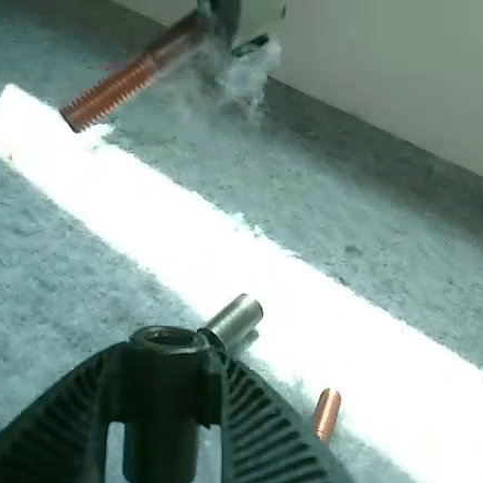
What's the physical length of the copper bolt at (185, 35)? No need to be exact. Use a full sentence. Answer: The longest visible dimension of the copper bolt at (185, 35) is 5 centimetres.
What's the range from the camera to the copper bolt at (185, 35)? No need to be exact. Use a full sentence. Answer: The copper bolt at (185, 35) appears at a camera distance of 14 centimetres.
